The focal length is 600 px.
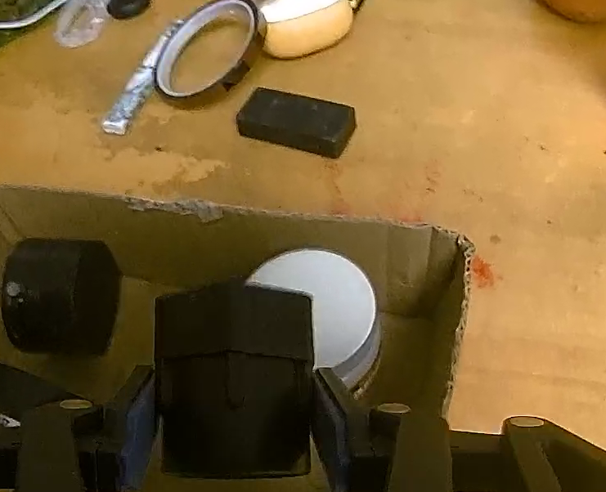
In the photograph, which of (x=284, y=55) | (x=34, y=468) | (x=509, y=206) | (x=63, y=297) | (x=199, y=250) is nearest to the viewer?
(x=34, y=468)

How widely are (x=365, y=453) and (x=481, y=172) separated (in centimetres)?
27.7

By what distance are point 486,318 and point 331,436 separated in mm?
203

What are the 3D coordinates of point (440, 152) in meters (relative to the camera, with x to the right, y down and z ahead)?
(0.082, -0.055, 0.354)

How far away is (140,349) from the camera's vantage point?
300 millimetres

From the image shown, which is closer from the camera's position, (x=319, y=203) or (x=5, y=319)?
(x=5, y=319)

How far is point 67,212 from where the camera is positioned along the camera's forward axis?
28.0cm

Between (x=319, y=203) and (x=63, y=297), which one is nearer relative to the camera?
(x=63, y=297)

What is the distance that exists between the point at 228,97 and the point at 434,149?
0.14 m

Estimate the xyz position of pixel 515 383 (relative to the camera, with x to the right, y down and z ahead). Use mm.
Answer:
(100, 64, 270)

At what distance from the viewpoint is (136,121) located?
404 mm

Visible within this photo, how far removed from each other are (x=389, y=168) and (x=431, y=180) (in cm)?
2.6

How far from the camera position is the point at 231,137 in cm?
38.4

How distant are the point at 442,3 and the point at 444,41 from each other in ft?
0.16

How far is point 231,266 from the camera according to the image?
28.8cm

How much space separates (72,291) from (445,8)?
342mm

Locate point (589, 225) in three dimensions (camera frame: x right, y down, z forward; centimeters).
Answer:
(15.8, -1.0, 31.3)

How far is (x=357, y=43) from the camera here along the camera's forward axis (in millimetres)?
422

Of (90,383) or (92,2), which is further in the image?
(92,2)

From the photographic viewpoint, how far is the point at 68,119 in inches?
16.45

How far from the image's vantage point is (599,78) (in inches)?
14.75

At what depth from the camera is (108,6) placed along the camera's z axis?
482 millimetres

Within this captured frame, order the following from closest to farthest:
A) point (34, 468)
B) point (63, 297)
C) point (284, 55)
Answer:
point (34, 468) < point (63, 297) < point (284, 55)
